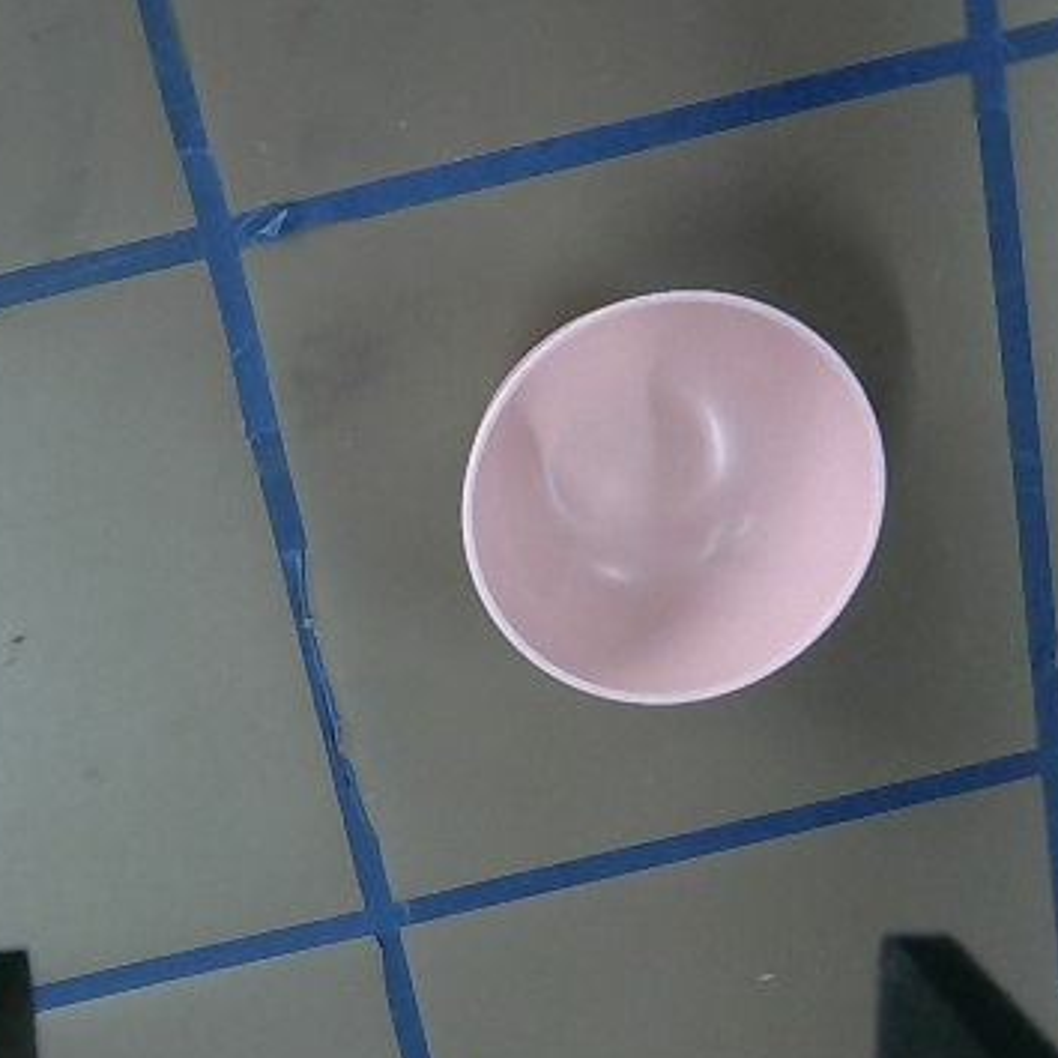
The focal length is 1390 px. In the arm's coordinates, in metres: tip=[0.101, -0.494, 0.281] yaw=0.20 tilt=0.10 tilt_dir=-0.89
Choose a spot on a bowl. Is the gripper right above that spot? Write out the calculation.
Bowl: pixel (673, 500)
Going straight down, the gripper lands at: (345, 488)
Offset right in the picture ≈ 0.104 m
Offset up in the picture ≈ -0.007 m
Picture right, in the arm's axes = (cos(yaw), sin(yaw)) = (cos(0.20), sin(0.20)) = (0.980, 0.199)
Picture up, in the arm's axes = (-sin(yaw), cos(yaw)) = (-0.199, 0.980)
Move = offset right * picture right + offset up * picture up = 0.104 * (0.980, 0.199) + (-0.007) * (-0.199, 0.980) = (0.103, 0.014) m
New position = tip + move = (0.101, -0.494) + (0.103, 0.014) = (0.204, -0.480) m
Distance to move = sqrt(0.103^2 + 0.014^2) = 0.104 m
Lined up (within 0.02 m)? 0.104 >= 0.02, so no
